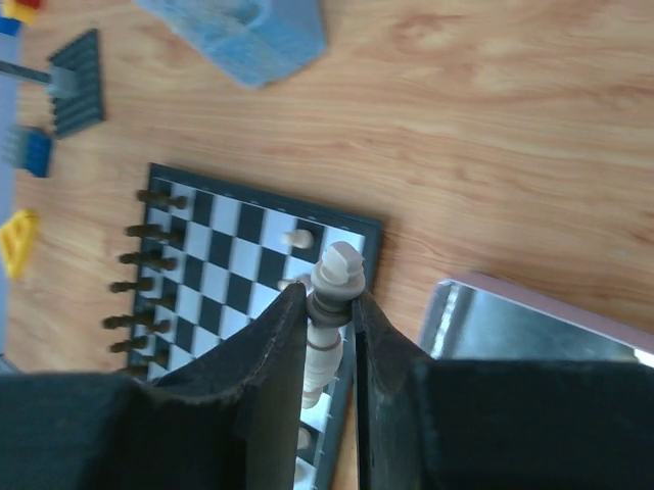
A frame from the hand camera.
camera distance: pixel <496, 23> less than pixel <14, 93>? yes
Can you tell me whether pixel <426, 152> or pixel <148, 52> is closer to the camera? Pretty sure it's pixel <426, 152>.
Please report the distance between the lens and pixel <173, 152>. I'd estimate 0.528 m.
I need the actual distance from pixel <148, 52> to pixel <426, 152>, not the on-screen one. Estimated: 0.400 m.
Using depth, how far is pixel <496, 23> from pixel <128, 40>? Roughly 0.474 m.
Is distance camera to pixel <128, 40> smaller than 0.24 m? no
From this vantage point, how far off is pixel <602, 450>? Around 0.029 m.
